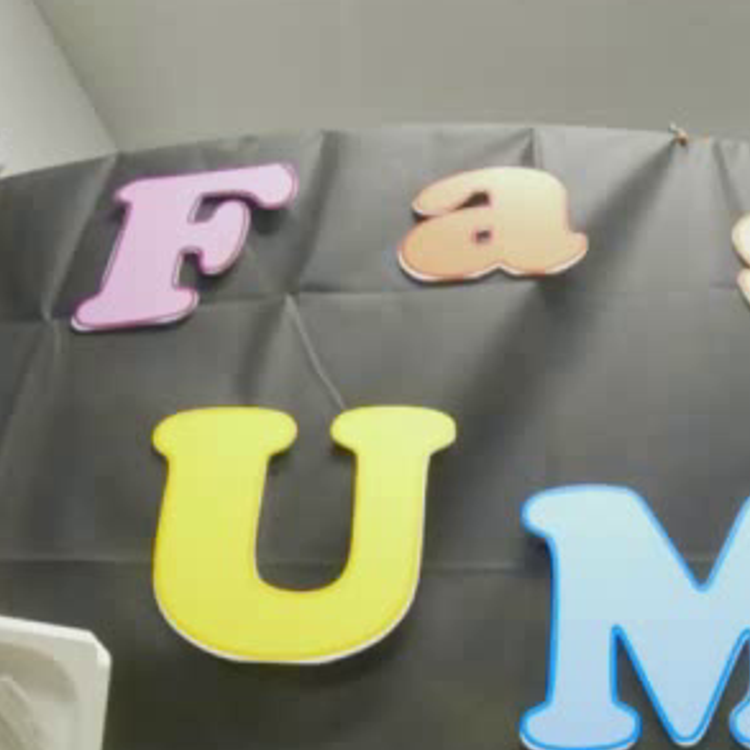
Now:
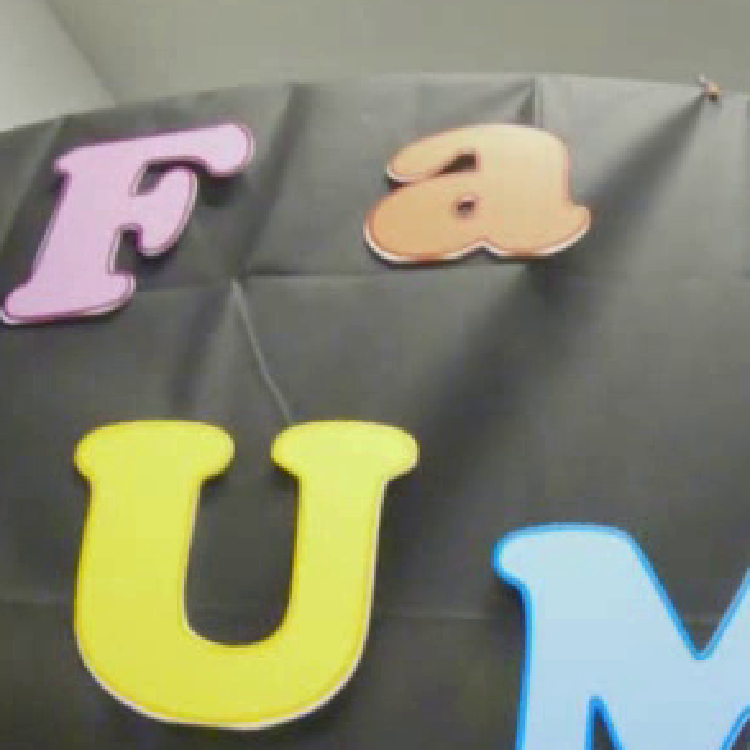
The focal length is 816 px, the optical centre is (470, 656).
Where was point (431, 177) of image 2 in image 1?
[451, 211]
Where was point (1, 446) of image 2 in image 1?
[77, 433]
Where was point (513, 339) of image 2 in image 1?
[529, 340]
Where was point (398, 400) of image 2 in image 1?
[434, 390]
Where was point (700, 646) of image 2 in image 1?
[701, 581]
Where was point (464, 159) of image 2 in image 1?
[478, 197]
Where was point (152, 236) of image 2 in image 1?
[211, 258]
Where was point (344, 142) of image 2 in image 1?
[374, 181]
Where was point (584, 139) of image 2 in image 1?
[578, 179]
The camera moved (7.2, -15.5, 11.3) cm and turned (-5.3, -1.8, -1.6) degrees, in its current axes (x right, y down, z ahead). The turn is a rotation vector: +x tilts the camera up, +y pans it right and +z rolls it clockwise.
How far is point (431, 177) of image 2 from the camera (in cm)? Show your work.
Match in image 1: (451, 211)
Lens distortion: too large to triangulate
Estimated depth ≈ 79.7 cm
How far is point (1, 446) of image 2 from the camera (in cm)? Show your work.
Match in image 1: (77, 433)
Lens distortion: too large to triangulate
Estimated depth ≈ 79.2 cm
